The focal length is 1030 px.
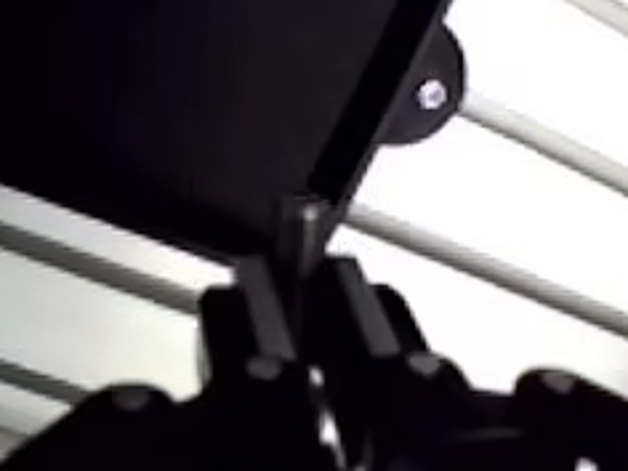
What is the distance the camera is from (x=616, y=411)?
0.134 meters

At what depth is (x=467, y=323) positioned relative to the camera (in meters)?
0.370

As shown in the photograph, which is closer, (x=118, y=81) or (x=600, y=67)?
(x=118, y=81)

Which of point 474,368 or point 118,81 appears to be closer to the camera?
point 118,81

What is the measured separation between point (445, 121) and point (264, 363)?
0.197 m

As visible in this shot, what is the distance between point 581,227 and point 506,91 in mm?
62

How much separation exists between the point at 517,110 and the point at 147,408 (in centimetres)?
23.7

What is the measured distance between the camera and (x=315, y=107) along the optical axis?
312mm

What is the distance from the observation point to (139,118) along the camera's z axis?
301mm

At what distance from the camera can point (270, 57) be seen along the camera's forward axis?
0.302m

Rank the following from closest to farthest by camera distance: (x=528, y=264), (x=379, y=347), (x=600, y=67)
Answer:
(x=379, y=347) → (x=600, y=67) → (x=528, y=264)

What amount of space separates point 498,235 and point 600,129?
52 mm

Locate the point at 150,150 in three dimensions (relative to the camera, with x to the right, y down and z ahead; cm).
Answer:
(-4.9, -2.6, 30.5)

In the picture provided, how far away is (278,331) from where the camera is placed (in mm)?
154

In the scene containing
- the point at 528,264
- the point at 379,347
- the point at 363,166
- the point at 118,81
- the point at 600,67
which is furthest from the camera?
the point at 528,264

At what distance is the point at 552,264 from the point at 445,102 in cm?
8.3

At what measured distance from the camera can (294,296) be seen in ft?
0.570

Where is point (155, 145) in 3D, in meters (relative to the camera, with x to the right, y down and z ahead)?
(-0.048, -0.027, 0.305)

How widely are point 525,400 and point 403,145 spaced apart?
0.664 ft

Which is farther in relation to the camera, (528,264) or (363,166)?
(528,264)

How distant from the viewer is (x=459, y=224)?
0.352m

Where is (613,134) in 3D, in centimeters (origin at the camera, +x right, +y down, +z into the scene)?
(10.7, -3.4, 34.9)

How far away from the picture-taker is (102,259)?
1.097ft
